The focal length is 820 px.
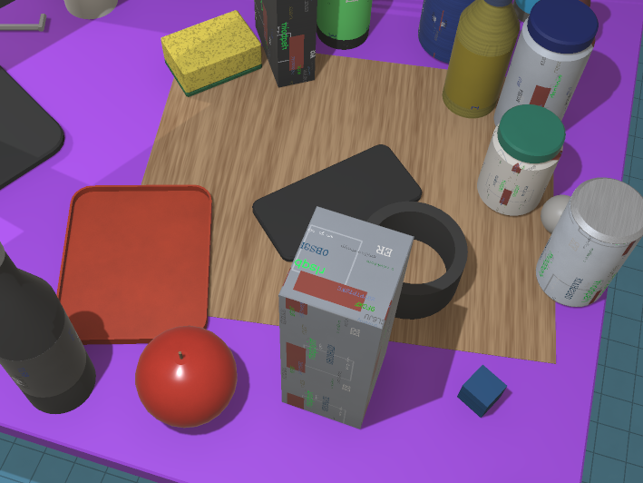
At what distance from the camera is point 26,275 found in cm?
57.5

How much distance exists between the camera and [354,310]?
20.97 inches

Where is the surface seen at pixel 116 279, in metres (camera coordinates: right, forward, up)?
(-0.190, 0.763, -0.035)

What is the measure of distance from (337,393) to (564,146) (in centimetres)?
39.4

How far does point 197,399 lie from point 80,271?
201 mm

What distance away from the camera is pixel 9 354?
1.938ft

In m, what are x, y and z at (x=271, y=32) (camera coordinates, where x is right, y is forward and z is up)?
(-0.052, 0.852, 0.217)

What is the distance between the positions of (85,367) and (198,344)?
0.103m

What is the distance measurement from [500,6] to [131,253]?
41.6 cm

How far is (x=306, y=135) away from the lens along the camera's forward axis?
33.90 inches

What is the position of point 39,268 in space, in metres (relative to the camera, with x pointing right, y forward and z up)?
(-0.264, 0.771, -0.025)

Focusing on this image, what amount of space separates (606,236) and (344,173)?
27.2 centimetres

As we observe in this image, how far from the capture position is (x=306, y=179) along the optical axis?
0.822 metres

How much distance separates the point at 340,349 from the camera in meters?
0.575

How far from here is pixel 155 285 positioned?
76.1cm

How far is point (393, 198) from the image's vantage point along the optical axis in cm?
81.3

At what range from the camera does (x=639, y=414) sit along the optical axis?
1386 millimetres

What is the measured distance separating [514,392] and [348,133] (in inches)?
12.50
